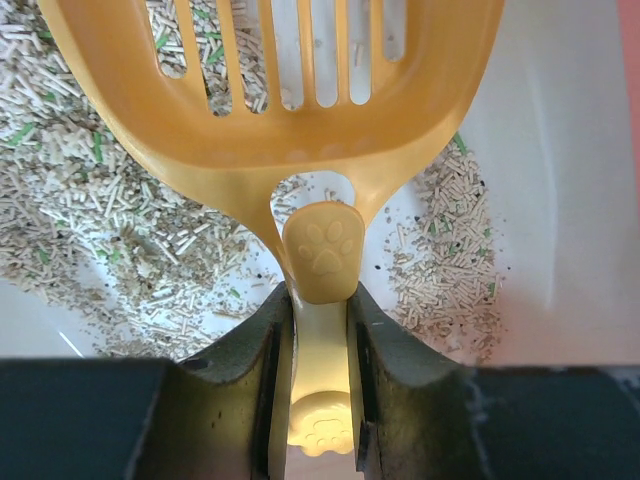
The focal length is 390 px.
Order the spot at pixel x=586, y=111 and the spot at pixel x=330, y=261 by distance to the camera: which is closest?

The spot at pixel x=330, y=261

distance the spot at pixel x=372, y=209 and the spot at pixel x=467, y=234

0.096 m

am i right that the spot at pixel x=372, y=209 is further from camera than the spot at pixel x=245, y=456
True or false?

True

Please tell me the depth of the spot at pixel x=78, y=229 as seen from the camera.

0.188 m

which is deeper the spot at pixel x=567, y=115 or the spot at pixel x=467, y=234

The spot at pixel x=467, y=234

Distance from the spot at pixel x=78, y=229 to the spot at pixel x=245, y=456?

0.169 m

